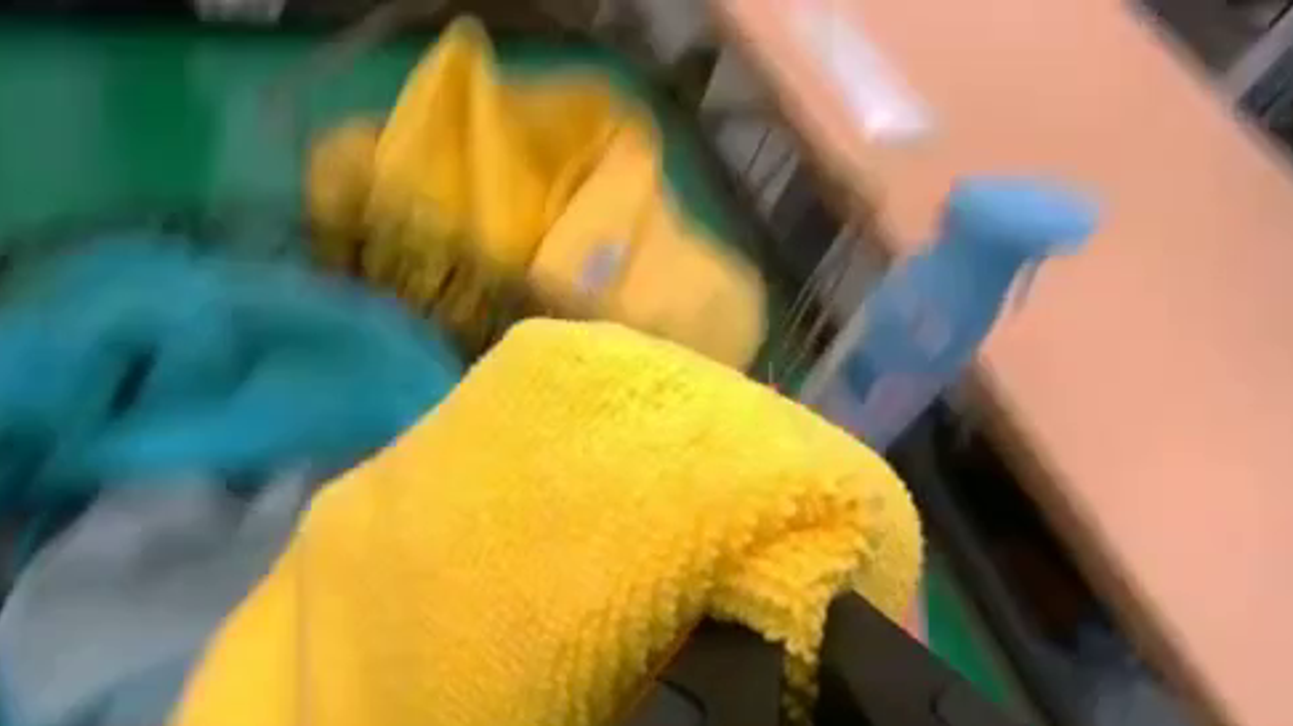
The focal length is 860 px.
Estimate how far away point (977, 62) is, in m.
0.934
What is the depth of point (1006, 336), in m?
0.685
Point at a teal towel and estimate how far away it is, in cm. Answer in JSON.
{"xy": [166, 360], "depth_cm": 28.0}
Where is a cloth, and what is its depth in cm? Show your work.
Pixel: (514, 163)
Endpoints: (390, 117), (749, 359)
Size in pixels = √((749 − 390)² + (359 − 117)²) = 433 px
True size ≈ 23.3 cm
Depth = focal length × true size / size in pixels = 860 × 23.3 / 433 = 46.3 cm
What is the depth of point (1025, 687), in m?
0.530
